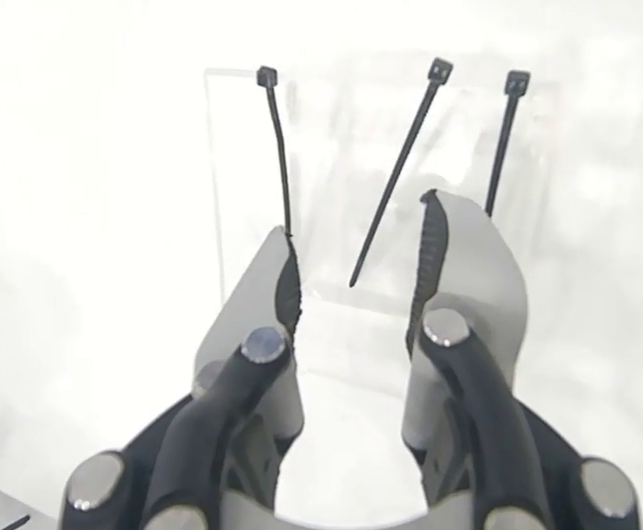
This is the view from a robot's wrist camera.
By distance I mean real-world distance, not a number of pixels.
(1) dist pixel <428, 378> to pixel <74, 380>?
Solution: About 27.8 cm apart.
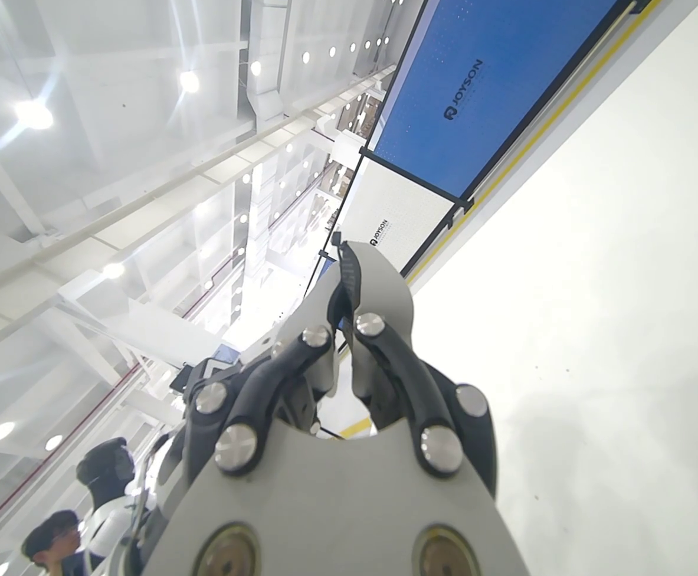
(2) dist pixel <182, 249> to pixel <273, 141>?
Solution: About 484.6 cm apart.
